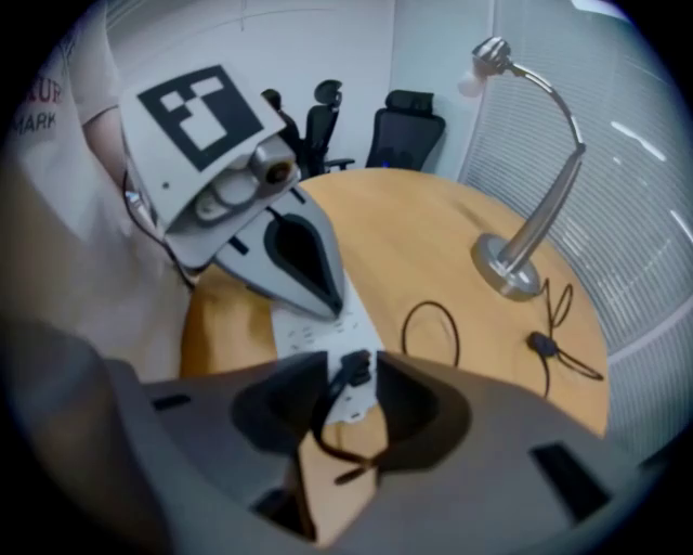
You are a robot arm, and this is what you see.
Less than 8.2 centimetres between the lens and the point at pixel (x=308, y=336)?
no
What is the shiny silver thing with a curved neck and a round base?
It is a desk lamp.
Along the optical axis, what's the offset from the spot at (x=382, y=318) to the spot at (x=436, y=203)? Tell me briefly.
My estimate is 21.2 centimetres.
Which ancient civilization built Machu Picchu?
The Inca
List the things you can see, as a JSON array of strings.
["wooden table", "desk lamp", "black cables", "white sheet with holes", "gripper with a black-and-white marker", "office chairs", "window blinds", "person in a white shirt"]
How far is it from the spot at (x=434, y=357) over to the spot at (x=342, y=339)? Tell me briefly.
10.3 centimetres
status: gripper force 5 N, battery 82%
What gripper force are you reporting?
5 N
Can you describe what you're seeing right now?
I see a round wooden table in an office, with my gripper holding a black cable in front, a second gripper-like device beside a person on the left, and a silver desk lamp on the right.
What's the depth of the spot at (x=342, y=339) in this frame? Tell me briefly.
It's 14.5 centimetres away.
